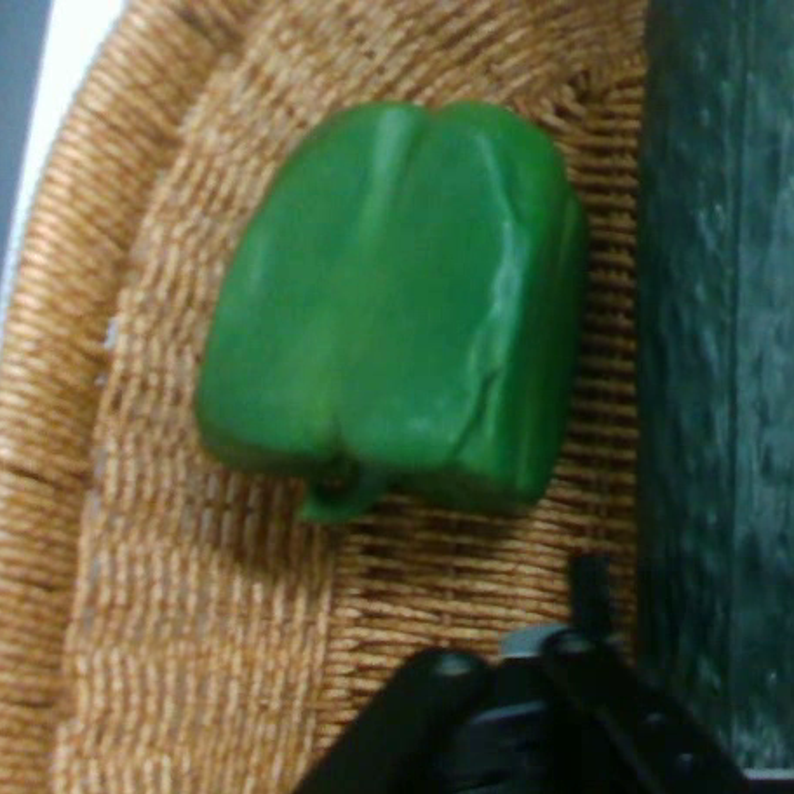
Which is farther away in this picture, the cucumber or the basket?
the basket
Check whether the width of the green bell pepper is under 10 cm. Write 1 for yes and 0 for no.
1
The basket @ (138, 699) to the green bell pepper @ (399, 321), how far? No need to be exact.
11 cm
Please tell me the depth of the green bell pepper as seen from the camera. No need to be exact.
20 cm
